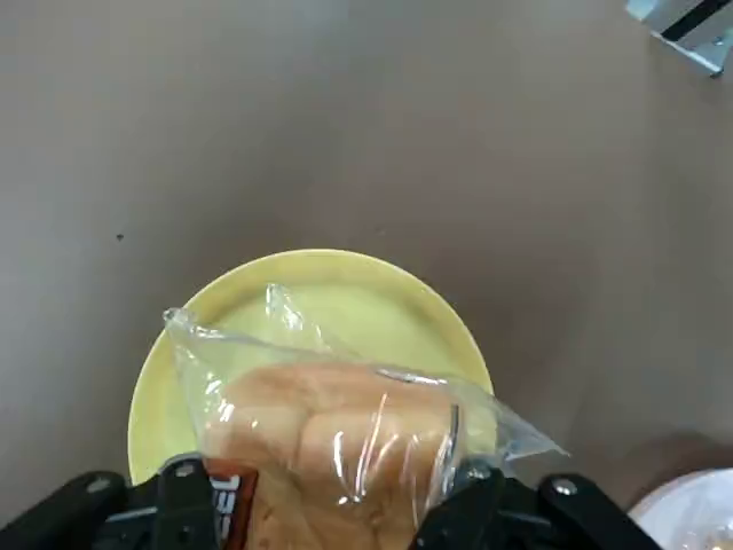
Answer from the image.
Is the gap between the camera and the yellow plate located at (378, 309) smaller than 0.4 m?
Yes

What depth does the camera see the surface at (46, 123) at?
0.234 m

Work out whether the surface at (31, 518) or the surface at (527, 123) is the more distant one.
The surface at (527, 123)

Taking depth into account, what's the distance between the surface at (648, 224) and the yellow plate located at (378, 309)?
0.176 m

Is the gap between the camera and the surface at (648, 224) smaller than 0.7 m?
Yes

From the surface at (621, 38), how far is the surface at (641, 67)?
0.022 m

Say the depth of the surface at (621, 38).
0.274 m

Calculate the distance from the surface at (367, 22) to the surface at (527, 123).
0.111 m

